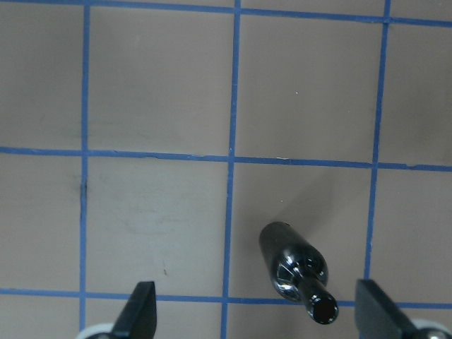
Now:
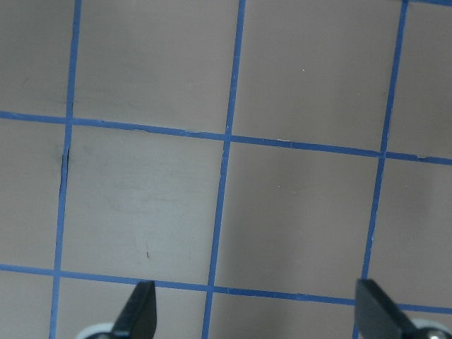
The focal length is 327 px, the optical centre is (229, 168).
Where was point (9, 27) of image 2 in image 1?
[25, 71]
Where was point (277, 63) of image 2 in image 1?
[272, 89]
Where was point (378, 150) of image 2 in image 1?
[371, 162]
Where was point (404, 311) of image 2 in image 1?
[404, 309]
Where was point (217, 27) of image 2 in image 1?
[215, 59]
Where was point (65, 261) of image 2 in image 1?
[89, 283]
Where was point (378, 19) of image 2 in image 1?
[363, 42]
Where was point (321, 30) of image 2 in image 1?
[311, 55]
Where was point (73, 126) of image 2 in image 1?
[89, 158]
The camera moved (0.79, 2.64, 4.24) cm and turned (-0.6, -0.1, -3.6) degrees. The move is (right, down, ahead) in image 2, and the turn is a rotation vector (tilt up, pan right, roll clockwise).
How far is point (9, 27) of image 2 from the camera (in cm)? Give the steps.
Same point in image 1: (25, 71)
Lens distortion: small
Corrected for the turn = (25, 71) rotated by (0.6, 0.1, 3.6) degrees = (32, 55)
Parallax in y = 55 - 27 = 28 px
Pixels from centre = 55 - 168 = -113 px
Depth = (focal length * move down - pixels from centre * move ahead) / parallax = (327 * 2.64 - (-113) * 4.24) / 28 = (863.28 - (-479.12)) / 28 = 1342.4 / 28 = 47.9 cm
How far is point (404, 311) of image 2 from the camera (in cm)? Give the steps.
Same point in image 1: (404, 309)
Lens distortion: small
Corrected for the turn = (404, 309) rotated by (0.6, 0.1, 3.6) degrees = (395, 316)
Parallax in x = 395 - 404 = -9 px, too small to triangulate
Depth by eye: about 52.2 cm
